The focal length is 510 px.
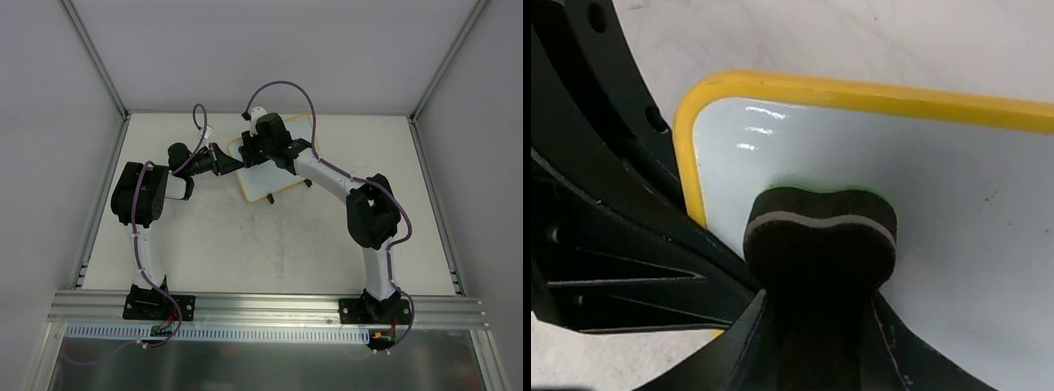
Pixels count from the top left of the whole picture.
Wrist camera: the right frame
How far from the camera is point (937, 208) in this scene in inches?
5.03

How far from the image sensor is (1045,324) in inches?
5.50

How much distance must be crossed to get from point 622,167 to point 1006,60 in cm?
21.6

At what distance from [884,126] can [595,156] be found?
0.256 feet

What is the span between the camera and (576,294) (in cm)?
16.5

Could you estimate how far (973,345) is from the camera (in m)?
0.15

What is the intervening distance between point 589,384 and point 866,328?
243mm

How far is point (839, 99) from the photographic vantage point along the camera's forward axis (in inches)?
4.73

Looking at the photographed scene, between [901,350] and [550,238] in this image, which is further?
[550,238]

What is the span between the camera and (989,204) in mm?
124

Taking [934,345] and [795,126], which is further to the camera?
[934,345]

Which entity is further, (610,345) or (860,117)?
(610,345)

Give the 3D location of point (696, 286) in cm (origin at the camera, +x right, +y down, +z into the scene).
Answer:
(-3.1, 2.9, 16.2)

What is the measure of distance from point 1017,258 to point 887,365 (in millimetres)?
63

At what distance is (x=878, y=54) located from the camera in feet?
0.95

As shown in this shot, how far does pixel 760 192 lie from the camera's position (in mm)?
141

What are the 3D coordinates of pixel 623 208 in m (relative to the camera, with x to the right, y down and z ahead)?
(-0.047, 0.004, 0.145)
